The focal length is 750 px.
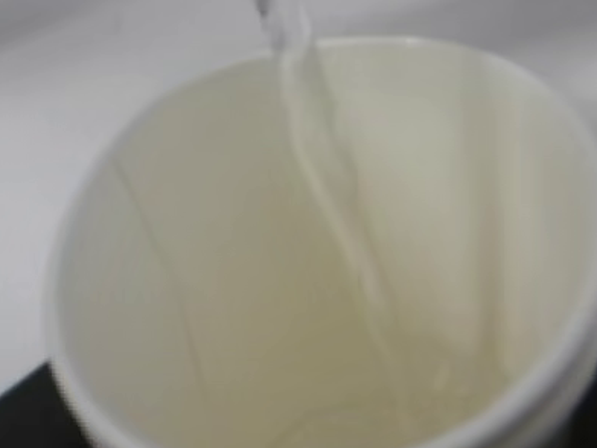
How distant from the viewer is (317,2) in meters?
0.334

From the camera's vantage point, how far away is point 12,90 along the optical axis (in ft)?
1.244

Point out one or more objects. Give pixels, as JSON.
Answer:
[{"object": "cream-white paper cup", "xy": [328, 273]}]

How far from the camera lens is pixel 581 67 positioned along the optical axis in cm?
24.8

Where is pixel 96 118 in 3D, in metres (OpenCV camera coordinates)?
(-0.089, -0.047, 0.337)

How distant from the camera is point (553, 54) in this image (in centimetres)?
25.7

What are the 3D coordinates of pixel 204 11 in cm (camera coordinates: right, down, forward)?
(-4.6, -10.4, 36.4)

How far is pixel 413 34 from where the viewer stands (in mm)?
293

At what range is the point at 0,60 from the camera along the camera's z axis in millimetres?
407

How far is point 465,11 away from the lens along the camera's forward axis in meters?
0.290

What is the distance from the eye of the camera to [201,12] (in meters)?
0.364
